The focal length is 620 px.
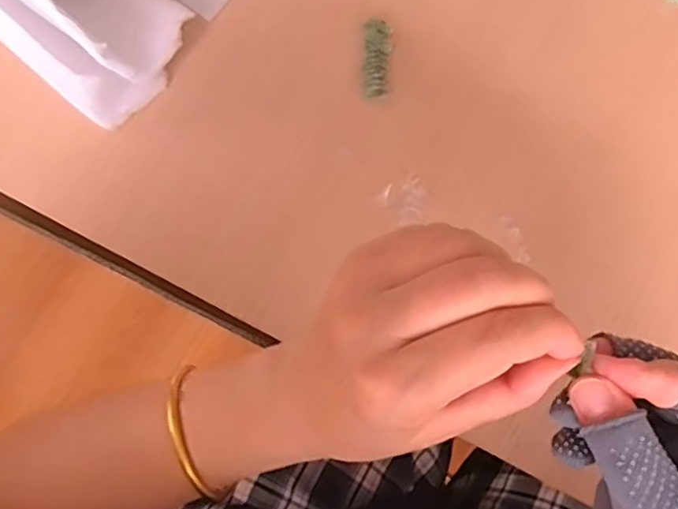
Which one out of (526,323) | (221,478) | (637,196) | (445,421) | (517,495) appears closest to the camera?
(526,323)

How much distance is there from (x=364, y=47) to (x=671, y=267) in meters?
0.244

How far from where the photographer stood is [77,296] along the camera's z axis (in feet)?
3.980

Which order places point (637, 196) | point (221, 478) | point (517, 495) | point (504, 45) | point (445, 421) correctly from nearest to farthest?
point (445, 421), point (221, 478), point (637, 196), point (504, 45), point (517, 495)

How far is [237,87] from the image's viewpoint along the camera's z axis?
17.12 inches

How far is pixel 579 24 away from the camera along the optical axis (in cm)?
41.4

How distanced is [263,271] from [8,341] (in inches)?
39.10

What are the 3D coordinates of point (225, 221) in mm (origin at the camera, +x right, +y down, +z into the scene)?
(-68, -20, 415)

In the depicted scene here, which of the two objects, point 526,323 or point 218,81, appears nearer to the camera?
point 526,323

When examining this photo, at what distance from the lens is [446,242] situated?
21.5 cm

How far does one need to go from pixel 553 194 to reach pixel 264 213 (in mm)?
185

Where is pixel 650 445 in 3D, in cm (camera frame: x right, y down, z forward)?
(11.1, 6.8, 20.4)

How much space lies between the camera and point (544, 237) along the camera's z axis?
37.9cm

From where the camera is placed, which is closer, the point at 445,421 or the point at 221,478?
the point at 445,421

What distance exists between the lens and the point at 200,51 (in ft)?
1.469

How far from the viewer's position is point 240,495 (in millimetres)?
530

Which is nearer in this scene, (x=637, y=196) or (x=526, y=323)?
(x=526, y=323)

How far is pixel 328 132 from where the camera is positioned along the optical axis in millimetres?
419

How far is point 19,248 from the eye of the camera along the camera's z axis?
4.040 feet

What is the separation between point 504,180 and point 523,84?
2.76 inches

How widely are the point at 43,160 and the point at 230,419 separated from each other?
25.6cm

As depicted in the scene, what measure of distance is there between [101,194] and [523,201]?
270 millimetres

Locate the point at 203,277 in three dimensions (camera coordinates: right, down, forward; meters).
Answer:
(-0.081, 0.015, 0.410)
